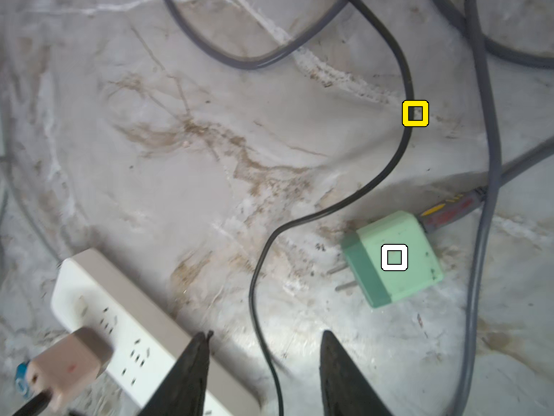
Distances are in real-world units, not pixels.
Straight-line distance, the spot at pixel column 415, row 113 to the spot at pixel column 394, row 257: 8.3cm.
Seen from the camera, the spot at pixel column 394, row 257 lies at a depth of 14.3cm.
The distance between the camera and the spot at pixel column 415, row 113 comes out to 15.4cm.
